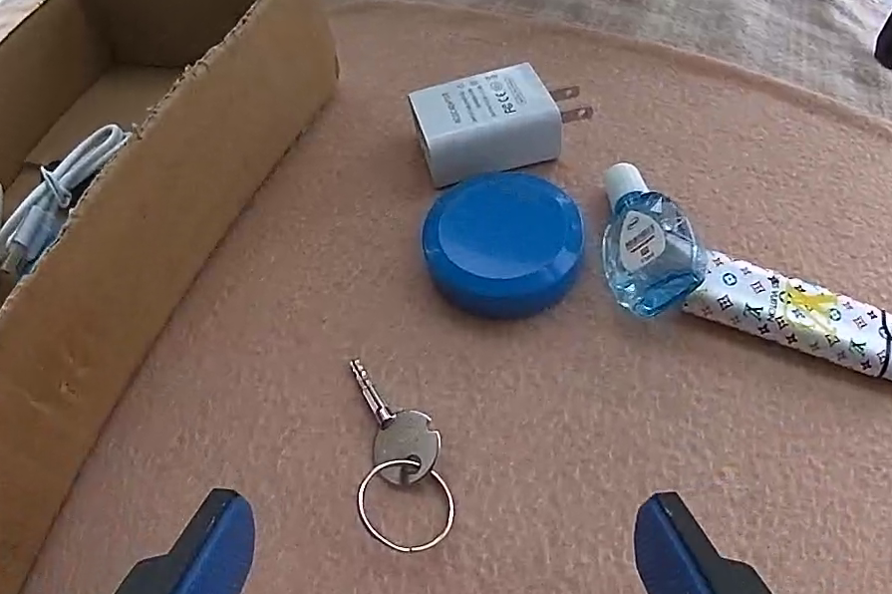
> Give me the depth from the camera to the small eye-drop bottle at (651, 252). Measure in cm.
From where the picture was taken, the small eye-drop bottle at (651, 252) is about 16.1cm away.
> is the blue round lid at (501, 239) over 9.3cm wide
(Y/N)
N
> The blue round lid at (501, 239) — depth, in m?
The blue round lid at (501, 239) appears at a camera distance of 0.179m.
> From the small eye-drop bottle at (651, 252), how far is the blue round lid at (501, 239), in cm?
In the real scene, the small eye-drop bottle at (651, 252) and the blue round lid at (501, 239) are separated by 4.4cm, point to point.
